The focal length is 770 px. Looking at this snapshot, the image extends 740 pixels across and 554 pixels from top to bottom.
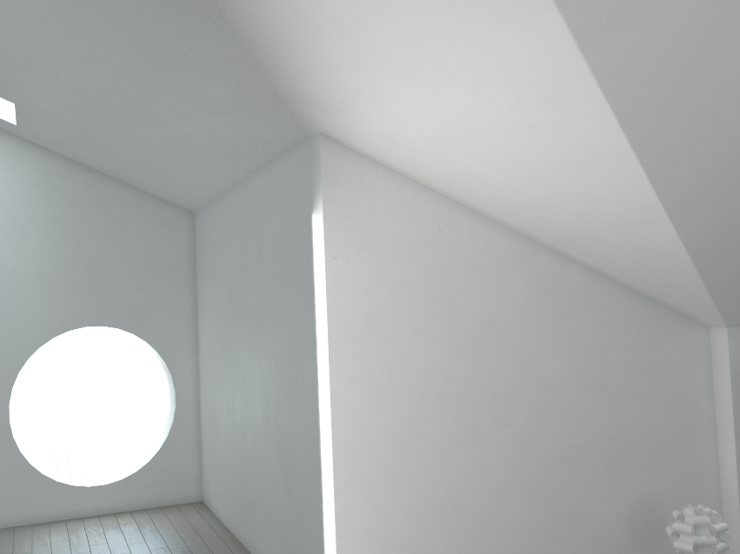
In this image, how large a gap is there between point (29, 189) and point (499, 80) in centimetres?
495

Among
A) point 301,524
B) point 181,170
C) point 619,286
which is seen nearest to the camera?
point 301,524

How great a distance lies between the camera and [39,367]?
1007 cm

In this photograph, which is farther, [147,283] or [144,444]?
[144,444]

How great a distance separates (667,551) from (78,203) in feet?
17.2

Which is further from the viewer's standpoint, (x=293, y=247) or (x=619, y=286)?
(x=619, y=286)

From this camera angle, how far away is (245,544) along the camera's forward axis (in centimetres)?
555

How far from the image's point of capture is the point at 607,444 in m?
4.61

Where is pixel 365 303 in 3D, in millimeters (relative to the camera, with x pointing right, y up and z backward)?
(-23, -138, -4033)

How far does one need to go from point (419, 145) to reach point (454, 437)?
1.60 metres

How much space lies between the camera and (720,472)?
4.96 meters

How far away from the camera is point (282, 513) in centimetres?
472

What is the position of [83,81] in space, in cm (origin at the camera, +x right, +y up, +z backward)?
(-168, 115, -446)

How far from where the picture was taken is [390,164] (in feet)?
13.4

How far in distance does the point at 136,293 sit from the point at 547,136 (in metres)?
4.64

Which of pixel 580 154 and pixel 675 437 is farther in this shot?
pixel 675 437

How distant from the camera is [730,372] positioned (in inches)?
192

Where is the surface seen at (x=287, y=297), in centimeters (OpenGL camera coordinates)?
(-49, -12, -453)

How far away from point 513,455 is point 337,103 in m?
2.19

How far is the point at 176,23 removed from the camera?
10.8 feet

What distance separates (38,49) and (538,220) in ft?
9.49

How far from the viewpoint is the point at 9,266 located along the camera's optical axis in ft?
20.9

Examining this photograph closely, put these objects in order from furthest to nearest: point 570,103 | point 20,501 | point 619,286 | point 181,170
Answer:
point 20,501
point 181,170
point 619,286
point 570,103
